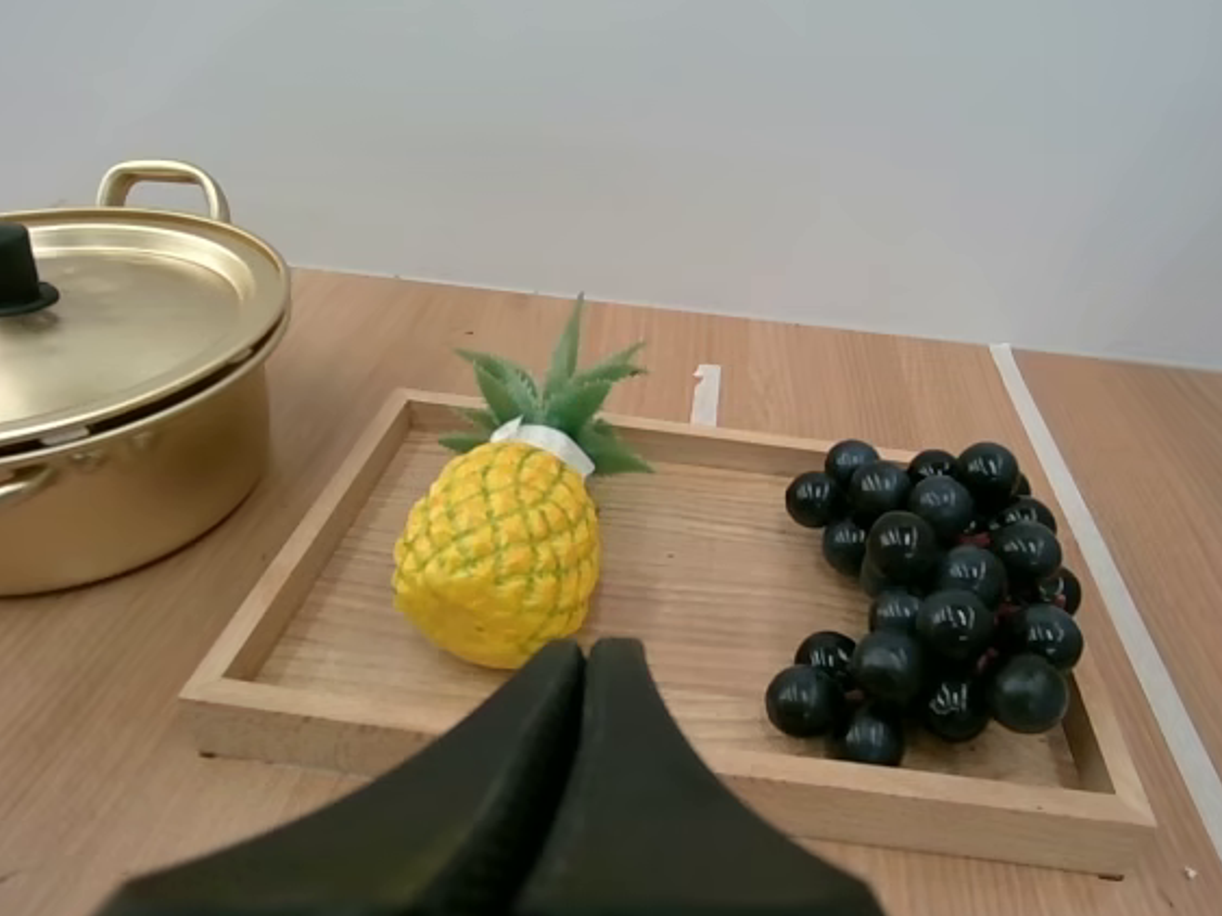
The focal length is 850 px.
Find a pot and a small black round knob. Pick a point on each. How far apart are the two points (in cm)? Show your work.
Pot: at (133, 320), depth ≈ 28.1 cm
Small black round knob: at (18, 291), depth ≈ 27.2 cm
Difference across the image ≈ 3.3 cm
Depth difference = 28.1 − 27.2 = 0.9 cm
Straight-line distance = √(difference across the image² + depth difference²) = √(3.3² + 0.9²) = 3.4 cm
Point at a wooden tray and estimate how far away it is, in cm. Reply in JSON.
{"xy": [317, 678], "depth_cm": 24.9}
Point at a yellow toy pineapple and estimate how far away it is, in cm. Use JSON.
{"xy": [495, 578], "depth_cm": 22.4}
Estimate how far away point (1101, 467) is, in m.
0.391
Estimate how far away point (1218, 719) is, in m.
0.276
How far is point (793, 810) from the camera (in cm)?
22.4
